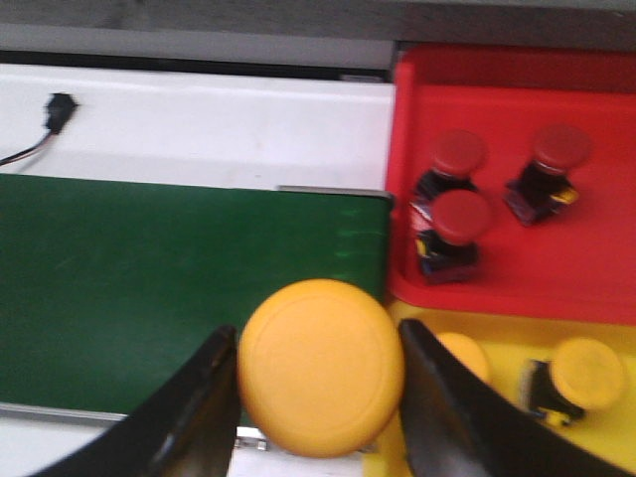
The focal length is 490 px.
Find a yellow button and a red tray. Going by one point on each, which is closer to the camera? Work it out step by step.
Yellow button: at (321, 362), depth ≈ 10.0 cm
Red tray: at (566, 267), depth ≈ 36.0 cm
Depths: 10.0 < 36.0
Closer: yellow button
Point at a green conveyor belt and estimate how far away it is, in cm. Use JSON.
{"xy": [122, 272], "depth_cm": 30.5}
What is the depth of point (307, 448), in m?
0.095
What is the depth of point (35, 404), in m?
0.270
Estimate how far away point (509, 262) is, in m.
0.364
